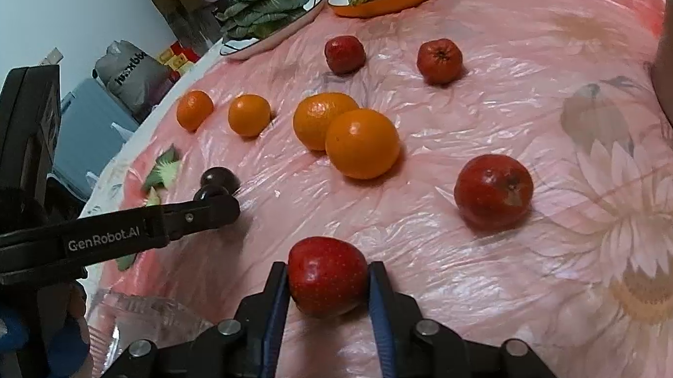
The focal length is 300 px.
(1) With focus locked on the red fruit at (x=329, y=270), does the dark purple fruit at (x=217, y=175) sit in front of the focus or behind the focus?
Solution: Behind the focus.
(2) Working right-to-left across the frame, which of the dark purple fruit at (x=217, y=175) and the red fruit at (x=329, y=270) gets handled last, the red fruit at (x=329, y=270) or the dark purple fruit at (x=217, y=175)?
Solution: The dark purple fruit.
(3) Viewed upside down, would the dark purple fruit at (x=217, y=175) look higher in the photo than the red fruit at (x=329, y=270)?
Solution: No.
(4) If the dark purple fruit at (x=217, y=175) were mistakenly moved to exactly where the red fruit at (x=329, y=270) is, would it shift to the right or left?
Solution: Right.
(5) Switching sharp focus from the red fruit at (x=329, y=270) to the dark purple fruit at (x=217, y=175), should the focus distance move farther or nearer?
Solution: Farther.
